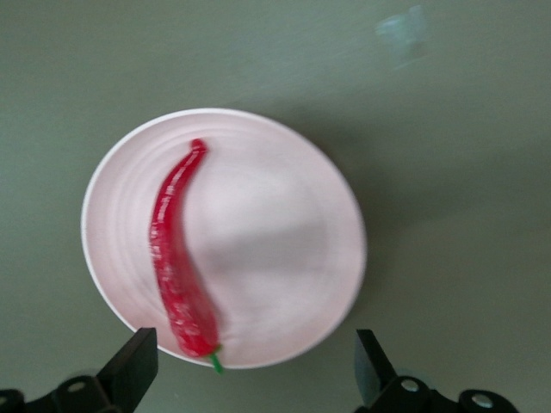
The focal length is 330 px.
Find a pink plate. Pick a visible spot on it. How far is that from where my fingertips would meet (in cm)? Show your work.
Where the fingertips would meet: at (257, 336), depth ≈ 16.4 cm
Pink plate: at (283, 249), depth ≈ 24.8 cm
Ahead = object depth − fingertip depth = 24.8 − 16.4 = 8.4 cm
Right of the fingertips ≈ 1.4 cm
Down from the fingertips ≈ -3.3 cm
Straight-line distance = √(ahead² + right² + down²) = √(8.4² + 1.4² + (-3.3)²) = 9.1 cm
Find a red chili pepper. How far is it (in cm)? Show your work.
Pixel: (176, 257)
Opposite edges: (176, 165), (188, 355)
Size in pixels = √((188 − 176)² + (355 − 165)²) = 190 px
Real size ≈ 13.9 cm
Depth = focal length × real size / size in pixels = 330 × 13.9 / 190 = 24.1 cm
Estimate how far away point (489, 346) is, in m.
0.267
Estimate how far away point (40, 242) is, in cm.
26.7
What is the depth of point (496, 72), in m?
0.205
